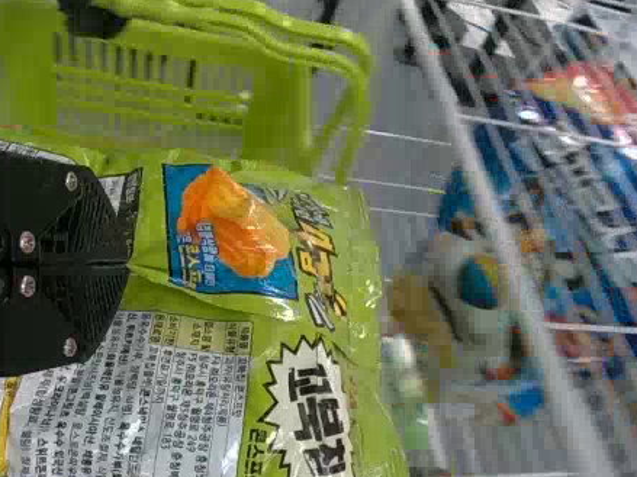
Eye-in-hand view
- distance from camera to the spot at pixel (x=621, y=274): 42cm
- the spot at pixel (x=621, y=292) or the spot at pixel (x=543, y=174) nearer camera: The spot at pixel (x=621, y=292)
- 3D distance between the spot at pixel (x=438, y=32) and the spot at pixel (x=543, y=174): 214cm
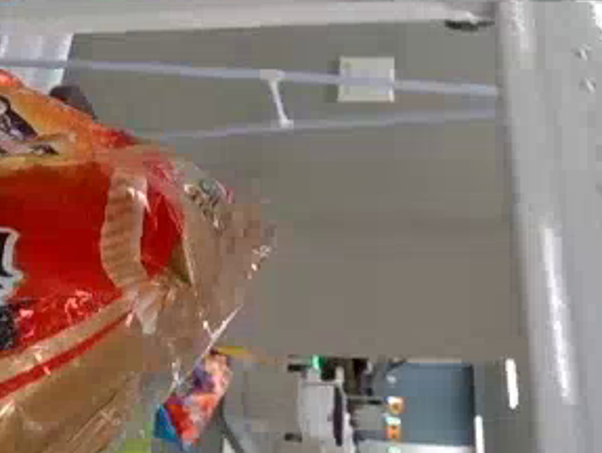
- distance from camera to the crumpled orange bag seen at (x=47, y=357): 16cm
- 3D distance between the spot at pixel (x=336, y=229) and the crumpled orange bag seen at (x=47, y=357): 156cm
